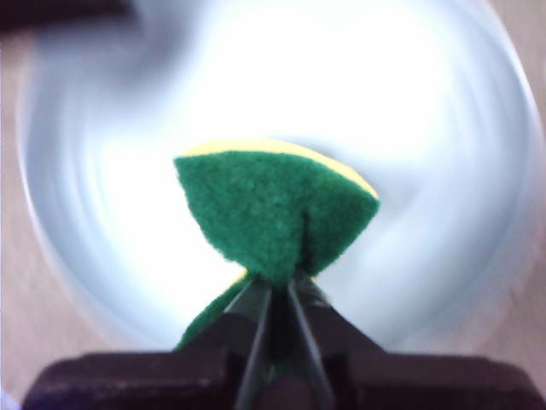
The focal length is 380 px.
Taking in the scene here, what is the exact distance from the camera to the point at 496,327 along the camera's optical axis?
23.4 cm

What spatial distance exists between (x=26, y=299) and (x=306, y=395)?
10.47 inches

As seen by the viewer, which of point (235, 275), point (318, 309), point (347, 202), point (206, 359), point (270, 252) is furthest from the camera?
point (235, 275)

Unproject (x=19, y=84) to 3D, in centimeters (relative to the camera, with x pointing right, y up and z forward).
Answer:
(-20.1, 9.2, 29.7)

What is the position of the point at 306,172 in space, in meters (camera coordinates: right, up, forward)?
(0.010, 0.012, 0.147)

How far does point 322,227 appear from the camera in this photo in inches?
5.81

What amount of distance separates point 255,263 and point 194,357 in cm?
7.7

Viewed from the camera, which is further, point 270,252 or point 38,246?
point 38,246

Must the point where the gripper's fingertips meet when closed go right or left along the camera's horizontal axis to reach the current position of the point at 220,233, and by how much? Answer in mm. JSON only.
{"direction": "left", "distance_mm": 22}

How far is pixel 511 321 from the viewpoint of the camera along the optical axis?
234 mm

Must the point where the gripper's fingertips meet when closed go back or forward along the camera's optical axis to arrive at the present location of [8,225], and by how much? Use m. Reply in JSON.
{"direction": "forward", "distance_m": 0.145}

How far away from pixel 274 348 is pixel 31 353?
0.730 ft

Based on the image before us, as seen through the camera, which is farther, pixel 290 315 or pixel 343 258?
pixel 343 258

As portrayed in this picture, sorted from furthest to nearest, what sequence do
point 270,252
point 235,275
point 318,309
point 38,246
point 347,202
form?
point 38,246 → point 235,275 → point 347,202 → point 270,252 → point 318,309

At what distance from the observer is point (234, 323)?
0.092 meters

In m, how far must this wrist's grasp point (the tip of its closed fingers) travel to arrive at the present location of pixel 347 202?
0.043

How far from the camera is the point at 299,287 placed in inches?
4.43

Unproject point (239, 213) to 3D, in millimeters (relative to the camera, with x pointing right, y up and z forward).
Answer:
(-15, -4, 143)

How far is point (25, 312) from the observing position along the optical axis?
0.870 feet

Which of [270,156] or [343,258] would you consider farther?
[343,258]

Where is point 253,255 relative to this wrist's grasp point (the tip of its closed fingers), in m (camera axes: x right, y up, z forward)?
(-0.009, 0.008, 0.002)

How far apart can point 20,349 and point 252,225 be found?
0.731 feet

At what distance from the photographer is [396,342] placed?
0.237 m

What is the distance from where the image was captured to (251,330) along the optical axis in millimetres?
88

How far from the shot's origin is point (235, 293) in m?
0.134

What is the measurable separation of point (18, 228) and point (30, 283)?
41 mm
